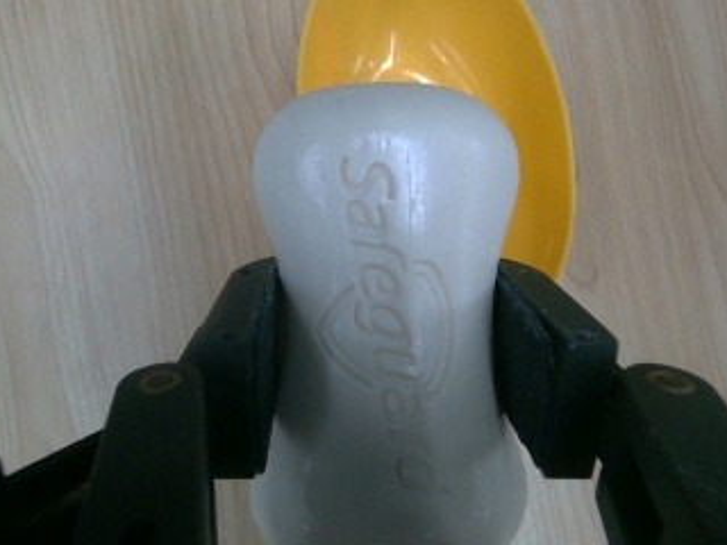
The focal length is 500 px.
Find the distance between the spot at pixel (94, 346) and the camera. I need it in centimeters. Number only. 19.2
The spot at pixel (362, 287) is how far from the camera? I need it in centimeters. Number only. 8.0
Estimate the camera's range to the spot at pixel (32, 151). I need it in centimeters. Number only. 19.4
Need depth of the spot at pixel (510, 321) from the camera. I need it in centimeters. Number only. 8.5
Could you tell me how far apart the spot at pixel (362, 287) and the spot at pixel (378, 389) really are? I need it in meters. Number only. 0.017
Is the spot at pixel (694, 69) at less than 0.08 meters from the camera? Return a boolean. False
